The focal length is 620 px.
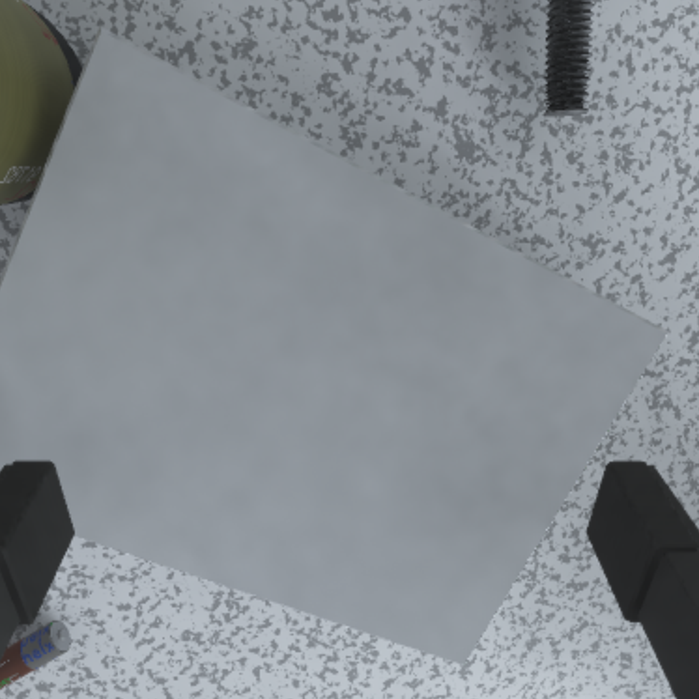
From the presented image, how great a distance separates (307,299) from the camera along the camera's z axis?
0.138 m

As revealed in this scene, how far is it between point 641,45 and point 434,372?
0.383ft

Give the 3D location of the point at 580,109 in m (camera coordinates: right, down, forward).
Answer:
(0.060, -0.062, 0.160)

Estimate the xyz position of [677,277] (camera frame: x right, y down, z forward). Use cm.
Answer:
(10.5, -2.3, 19.9)

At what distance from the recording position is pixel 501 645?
230 mm

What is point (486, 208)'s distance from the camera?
0.184 metres

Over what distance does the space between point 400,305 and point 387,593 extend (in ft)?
0.252

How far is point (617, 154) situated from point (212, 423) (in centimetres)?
14.1

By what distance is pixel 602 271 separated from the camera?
0.195 meters

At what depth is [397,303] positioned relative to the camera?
0.464 feet

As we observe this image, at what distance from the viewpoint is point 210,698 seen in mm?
218

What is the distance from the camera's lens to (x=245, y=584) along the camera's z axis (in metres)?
0.156

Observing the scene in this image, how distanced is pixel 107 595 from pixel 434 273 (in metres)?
0.150

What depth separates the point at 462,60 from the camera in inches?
6.74
